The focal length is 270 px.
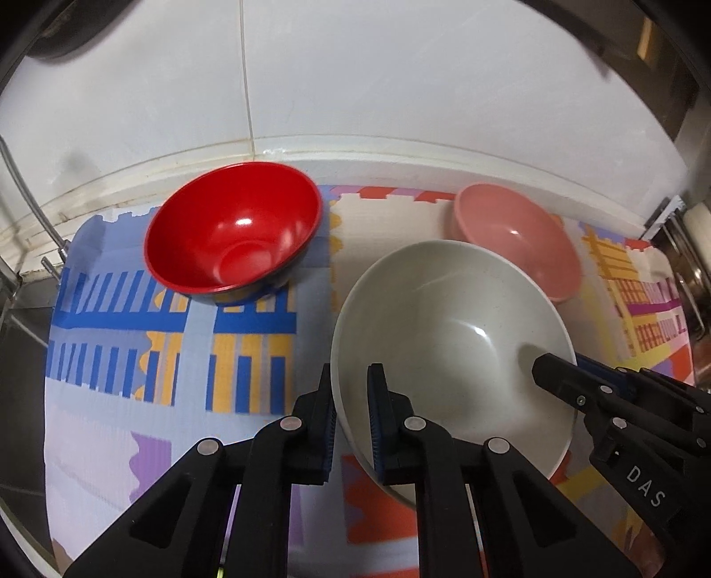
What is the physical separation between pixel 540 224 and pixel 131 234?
0.401 meters

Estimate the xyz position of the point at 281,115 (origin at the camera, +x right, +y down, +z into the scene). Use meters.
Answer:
(-0.061, -0.160, 0.188)

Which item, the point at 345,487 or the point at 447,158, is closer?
the point at 345,487

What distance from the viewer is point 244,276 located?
0.185 metres

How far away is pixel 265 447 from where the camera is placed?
2.46 inches

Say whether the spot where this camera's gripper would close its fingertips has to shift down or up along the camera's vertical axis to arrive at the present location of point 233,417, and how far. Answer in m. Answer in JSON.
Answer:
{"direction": "down", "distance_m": 0.035}

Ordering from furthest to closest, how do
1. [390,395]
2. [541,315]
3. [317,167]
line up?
[317,167], [541,315], [390,395]

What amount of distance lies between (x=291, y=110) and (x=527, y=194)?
26.9 centimetres

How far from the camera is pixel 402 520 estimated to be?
119mm

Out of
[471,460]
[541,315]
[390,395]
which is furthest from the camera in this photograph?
[541,315]

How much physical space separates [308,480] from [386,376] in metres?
0.085

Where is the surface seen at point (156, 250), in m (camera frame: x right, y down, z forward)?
(-0.123, -0.032, 0.137)

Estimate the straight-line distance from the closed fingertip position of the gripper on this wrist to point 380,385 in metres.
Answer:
0.039

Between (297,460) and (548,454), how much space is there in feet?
0.356

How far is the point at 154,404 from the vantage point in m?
0.139

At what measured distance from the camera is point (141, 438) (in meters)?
0.125

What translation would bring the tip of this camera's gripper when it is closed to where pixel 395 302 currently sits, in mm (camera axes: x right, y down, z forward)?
(23, -35, 10)

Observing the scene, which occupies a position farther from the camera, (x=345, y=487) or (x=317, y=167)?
(x=317, y=167)

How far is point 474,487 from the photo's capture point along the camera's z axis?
0.061m

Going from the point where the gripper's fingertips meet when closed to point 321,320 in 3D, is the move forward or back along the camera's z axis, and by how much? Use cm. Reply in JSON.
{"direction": "forward", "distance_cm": 5.2}

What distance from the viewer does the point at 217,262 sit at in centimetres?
18.4

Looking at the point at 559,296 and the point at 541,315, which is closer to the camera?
the point at 541,315

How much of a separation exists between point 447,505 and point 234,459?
0.057m

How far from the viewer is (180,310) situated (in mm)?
176

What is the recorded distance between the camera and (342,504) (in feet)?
0.405

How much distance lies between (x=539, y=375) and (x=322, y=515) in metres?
0.139

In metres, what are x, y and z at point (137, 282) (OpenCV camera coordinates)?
(-0.188, -0.017, 0.184)
